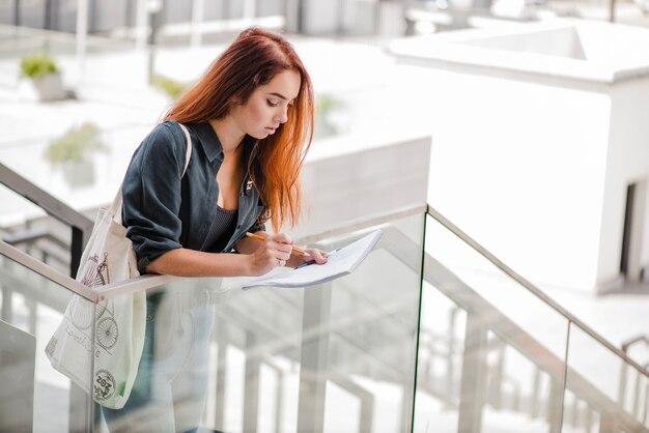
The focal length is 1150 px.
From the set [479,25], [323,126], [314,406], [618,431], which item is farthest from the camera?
[479,25]

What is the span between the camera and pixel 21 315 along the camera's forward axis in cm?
316

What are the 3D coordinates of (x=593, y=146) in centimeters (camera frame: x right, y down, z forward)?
(306, -80, 1304)

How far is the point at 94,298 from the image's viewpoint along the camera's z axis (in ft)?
8.61

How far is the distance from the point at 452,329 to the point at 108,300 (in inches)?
85.4

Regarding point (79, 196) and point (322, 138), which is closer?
point (79, 196)

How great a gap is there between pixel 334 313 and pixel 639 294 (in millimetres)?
10964

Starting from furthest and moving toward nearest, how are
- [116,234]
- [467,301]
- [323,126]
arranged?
[323,126]
[467,301]
[116,234]

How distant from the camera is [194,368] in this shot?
302 cm

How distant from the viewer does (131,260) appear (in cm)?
279

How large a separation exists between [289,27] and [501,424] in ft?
88.8

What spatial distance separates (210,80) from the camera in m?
2.86

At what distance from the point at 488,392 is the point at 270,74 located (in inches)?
100

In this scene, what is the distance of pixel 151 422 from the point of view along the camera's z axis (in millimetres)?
2963

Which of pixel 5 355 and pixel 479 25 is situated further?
pixel 479 25

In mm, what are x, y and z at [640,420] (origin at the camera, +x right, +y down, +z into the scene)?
(1962, 1266, 7125)

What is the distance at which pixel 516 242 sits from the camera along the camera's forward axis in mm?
14008

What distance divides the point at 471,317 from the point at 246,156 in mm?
1746

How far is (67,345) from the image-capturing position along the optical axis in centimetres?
276

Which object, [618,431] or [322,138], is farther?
[322,138]

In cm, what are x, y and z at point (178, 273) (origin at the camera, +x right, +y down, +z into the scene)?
(-35, 14, 276)

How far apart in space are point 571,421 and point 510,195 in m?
8.05

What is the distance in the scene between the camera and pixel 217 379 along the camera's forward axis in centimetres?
314
